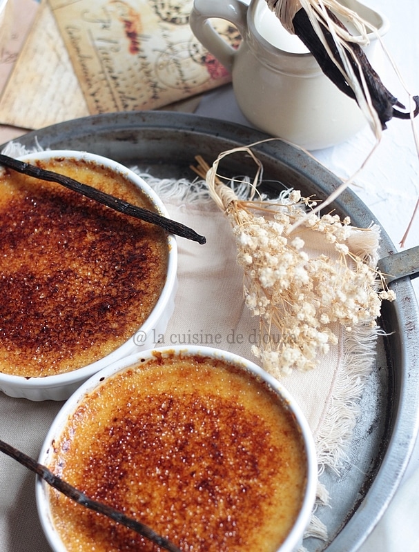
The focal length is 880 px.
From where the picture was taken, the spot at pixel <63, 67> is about 54 cm away.
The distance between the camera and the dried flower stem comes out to 40 cm.
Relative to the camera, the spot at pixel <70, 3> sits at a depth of 55 cm.
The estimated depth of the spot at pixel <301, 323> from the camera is 41 cm.
